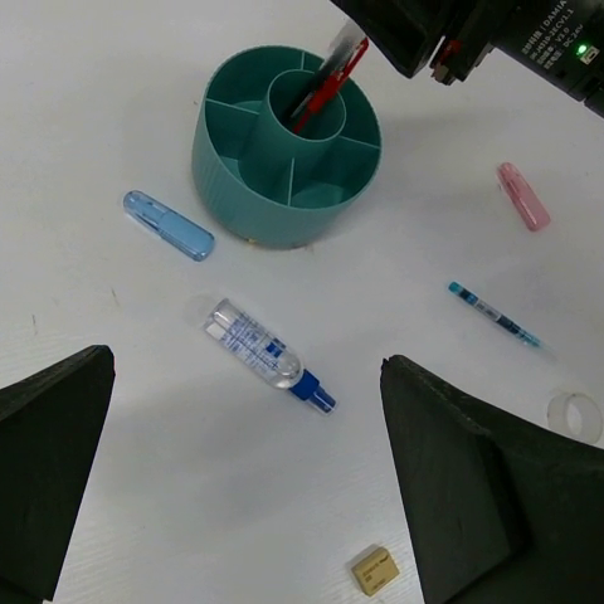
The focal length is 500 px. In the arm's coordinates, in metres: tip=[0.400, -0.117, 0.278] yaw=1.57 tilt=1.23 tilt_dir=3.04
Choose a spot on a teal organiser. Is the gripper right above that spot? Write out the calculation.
Teal organiser: pixel (277, 185)
Where the gripper would land: (164, 431)
Gap right in the image: about 0.070 m
Gap up in the image: about 0.190 m
Image right, in the arm's axes = (cos(yaw), sin(yaw)) = (cos(1.57), sin(1.57)) = (0.001, 1.000)
Image up, in the arm's axes = (-sin(yaw), cos(yaw)) = (-1.000, 0.001)
Move = gap right * image right + gap up * image up = 0.070 * (0.001, 1.000) + 0.190 * (-1.000, 0.001) = (-0.190, 0.070) m
Goal = tip + move = (0.400, -0.117) + (-0.190, 0.070) = (0.210, -0.047) m
Distance to move = sqrt((-0.190)^2 + 0.070^2) = 0.202 m
Lined up (within 0.02 m)? 0.202 >= 0.02, so no
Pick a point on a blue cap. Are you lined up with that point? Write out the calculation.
Blue cap: pixel (307, 389)
Where the gripper would land: (164, 431)
Gap right in the image: about 0.112 m
Gap up in the image: about 0.036 m
Image right, in the arm's axes = (cos(yaw), sin(yaw)) = (cos(1.57), sin(1.57)) = (0.001, 1.000)
Image up, in the arm's axes = (-sin(yaw), cos(yaw)) = (-1.000, 0.001)
Move = gap right * image right + gap up * image up = 0.112 * (0.001, 1.000) + 0.036 * (-1.000, 0.001) = (-0.036, 0.112) m
Goal = tip + move = (0.400, -0.117) + (-0.036, 0.112) = (0.364, -0.005) m
Distance to move = sqrt((-0.036)^2 + 0.112^2) = 0.118 m
Lined up (within 0.02 m)? 0.118 >= 0.02, so no
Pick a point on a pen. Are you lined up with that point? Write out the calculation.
Pen: pixel (456, 288)
Where the gripper would land: (164, 431)
Gap right in the image: about 0.279 m
Gap up in the image: about 0.148 m
Image right, in the arm's axes = (cos(yaw), sin(yaw)) = (cos(1.57), sin(1.57)) = (0.001, 1.000)
Image up, in the arm's axes = (-sin(yaw), cos(yaw)) = (-1.000, 0.001)
Move = gap right * image right + gap up * image up = 0.279 * (0.001, 1.000) + 0.148 * (-1.000, 0.001) = (-0.148, 0.279) m
Goal = tip + move = (0.400, -0.117) + (-0.148, 0.279) = (0.252, 0.162) m
Distance to move = sqrt((-0.148)^2 + 0.279^2) = 0.316 m
Lined up (within 0.02 m)? 0.316 >= 0.02, so no
